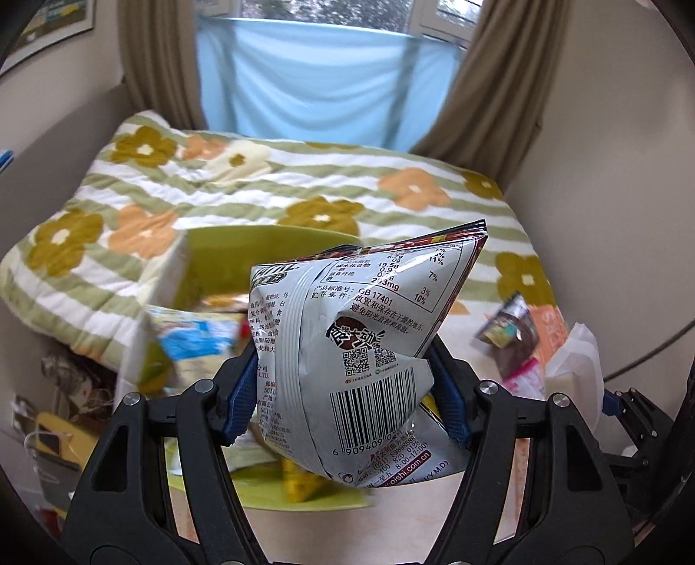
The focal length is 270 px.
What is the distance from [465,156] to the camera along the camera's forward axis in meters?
1.215

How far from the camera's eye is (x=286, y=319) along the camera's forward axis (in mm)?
84

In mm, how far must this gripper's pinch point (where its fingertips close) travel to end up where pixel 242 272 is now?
276

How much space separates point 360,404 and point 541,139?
1.409 metres

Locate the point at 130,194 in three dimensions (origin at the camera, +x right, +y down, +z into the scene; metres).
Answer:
(-0.747, -0.249, 0.666)

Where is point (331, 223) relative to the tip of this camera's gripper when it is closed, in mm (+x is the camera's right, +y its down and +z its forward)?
(-50, -166, 666)

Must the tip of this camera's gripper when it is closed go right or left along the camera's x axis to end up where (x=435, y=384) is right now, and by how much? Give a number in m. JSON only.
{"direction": "right", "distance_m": 0.032}

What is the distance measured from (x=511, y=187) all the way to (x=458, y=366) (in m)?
1.464

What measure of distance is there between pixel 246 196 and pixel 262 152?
0.799ft

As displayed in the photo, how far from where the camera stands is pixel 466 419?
64 millimetres

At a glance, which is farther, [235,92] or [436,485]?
[235,92]

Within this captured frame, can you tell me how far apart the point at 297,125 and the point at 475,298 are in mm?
1110

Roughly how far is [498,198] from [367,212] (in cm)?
66.5

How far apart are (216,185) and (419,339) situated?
98.1 cm

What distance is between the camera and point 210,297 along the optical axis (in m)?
0.366

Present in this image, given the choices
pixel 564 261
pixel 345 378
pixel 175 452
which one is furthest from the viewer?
pixel 564 261

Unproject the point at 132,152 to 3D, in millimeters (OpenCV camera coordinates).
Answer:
(-869, -463, 740)

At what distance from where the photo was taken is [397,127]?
122.0 cm

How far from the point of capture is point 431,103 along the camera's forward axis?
111.8 centimetres

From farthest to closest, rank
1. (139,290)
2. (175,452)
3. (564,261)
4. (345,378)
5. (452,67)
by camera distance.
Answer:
(452,67), (564,261), (139,290), (175,452), (345,378)

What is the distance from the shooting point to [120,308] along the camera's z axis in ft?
1.603

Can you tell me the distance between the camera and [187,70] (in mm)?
774

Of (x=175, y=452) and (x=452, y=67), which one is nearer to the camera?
(x=175, y=452)

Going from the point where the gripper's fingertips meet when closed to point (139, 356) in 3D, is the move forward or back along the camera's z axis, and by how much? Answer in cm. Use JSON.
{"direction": "forward", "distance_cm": 7.9}

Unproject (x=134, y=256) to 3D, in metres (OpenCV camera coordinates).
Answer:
(-0.616, -0.032, 0.589)

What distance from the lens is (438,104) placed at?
3.670ft

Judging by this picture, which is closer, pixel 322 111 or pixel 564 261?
pixel 564 261
